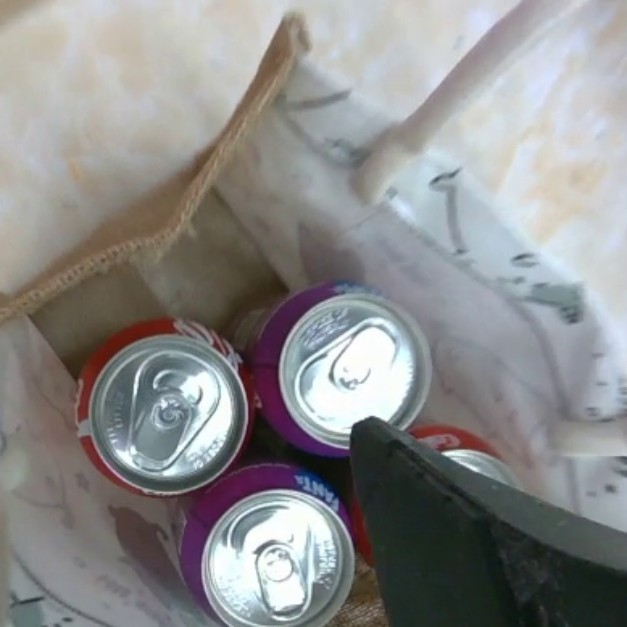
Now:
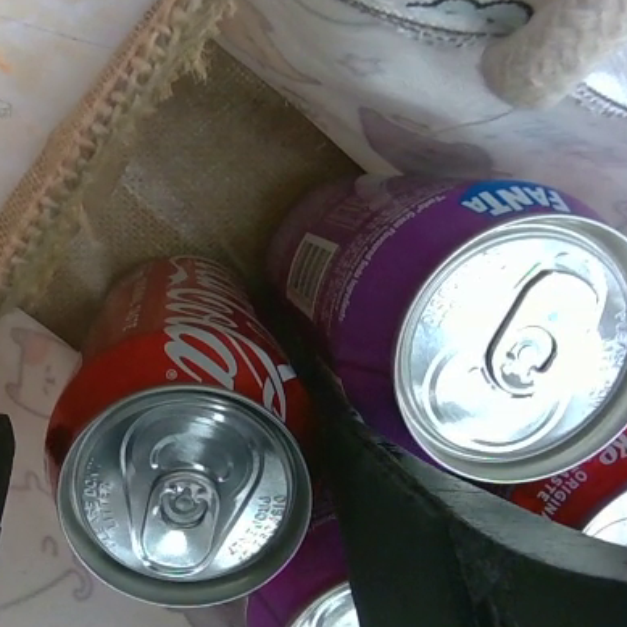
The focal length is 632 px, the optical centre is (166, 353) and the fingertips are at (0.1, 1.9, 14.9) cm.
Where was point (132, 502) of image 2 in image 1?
[136, 408]
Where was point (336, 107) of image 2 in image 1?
[286, 226]
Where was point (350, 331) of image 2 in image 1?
[261, 347]
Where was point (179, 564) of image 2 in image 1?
[154, 459]
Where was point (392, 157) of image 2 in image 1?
[311, 270]
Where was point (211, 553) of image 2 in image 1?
[176, 456]
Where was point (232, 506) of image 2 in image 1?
[197, 424]
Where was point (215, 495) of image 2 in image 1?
[188, 413]
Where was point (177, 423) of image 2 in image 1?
[175, 362]
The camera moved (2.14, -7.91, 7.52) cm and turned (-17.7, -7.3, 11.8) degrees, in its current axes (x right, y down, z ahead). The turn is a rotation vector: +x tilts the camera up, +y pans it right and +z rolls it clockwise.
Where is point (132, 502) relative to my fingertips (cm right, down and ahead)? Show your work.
In image 1: (136, 408)
Lens distortion: small
Without the rotation = (136, 408) rotated by (17.7, 7.3, -11.8) degrees = (209, 208)
Parallax in y = 208 - 502 = -294 px
Pixels from centre = 208 - 353 = -145 px
Depth = (focal length * move down - pixels from centre * move ahead) / parallax = (632 * (-7.91) - (-145) * 7.52) / (-294) = (-4999.12 - (-1090.4)) / (-294) = -3908.72 / (-294) = 13.3 cm
Right of the camera = (x - centre x) * depth / focal length = (132 - 166) * 13.3 / 632 = -0.7 cm
Down from the camera = (y - centre y) * depth / focal length = (502 - 353) * 13.3 / 632 = 3.1 cm
From the fingertips = (right, down, depth) - fingertips = (-0.7, 3.1, 13.3) - (0.1, 1.9, 14.9) = (-0.8, 1.2, -1.6) cm
If I closed now, would that point be between the fingertips? yes
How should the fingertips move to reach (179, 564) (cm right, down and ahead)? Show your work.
In image 1: (154, 459)
Lens distortion: small
Without the rotation = (154, 459) rotated by (17.7, 7.3, -11.8) degrees = (237, 255)
Parallax in y = 255 - 564 = -309 px
Pixels from centre = 255 - 353 = -98 px
Depth = (focal length * move down - pixels from centre * move ahead) / parallax = (632 * (-7.91) - (-98) * 7.52) / (-309) = (-4999.12 - (-736.96)) / (-309) = -4262.16 / (-309) = 13.8 cm
Right of the camera = (x - centre x) * depth / focal length = (179 - 166) * 13.8 / 632 = 0.3 cm
Down from the camera = (y - centre y) * depth / focal length = (564 - 353) * 13.8 / 632 = 4.6 cm
From the fingertips = (right, down, depth) - fingertips = (0.3, 4.6, 13.8) - (0.1, 1.9, 14.9) = (0.2, 2.7, -1.1) cm
If I closed now, would that point be between the fingertips? maybe
